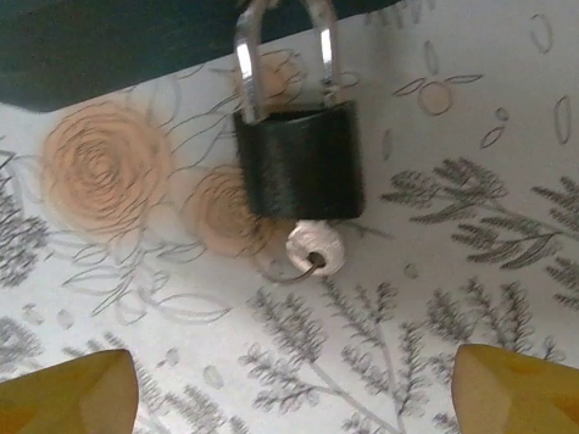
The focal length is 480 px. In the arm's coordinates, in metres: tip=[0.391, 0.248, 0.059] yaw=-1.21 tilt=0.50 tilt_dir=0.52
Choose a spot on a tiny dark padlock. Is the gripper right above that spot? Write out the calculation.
Tiny dark padlock: pixel (300, 150)
Spot straight below the gripper: (306, 322)
Gap right in the image ≈ 0.001 m
Gap up in the image ≈ 0.046 m
Image right, in the arm's axes = (cos(yaw), sin(yaw)) = (cos(-1.21), sin(-1.21)) = (0.353, -0.936)
Image up, in the arm's axes = (-sin(yaw), cos(yaw)) = (0.936, 0.353)
Move = gap right * image right + gap up * image up = 0.001 * (0.353, -0.936) + 0.046 * (0.936, 0.353) = (0.043, 0.015) m
Goal = tip + move = (0.391, 0.248) + (0.043, 0.015) = (0.434, 0.263) m
Distance to move = sqrt(0.043^2 + 0.015^2) = 0.046 m
Lined up (within 0.02 m)? 0.046 >= 0.02, so no
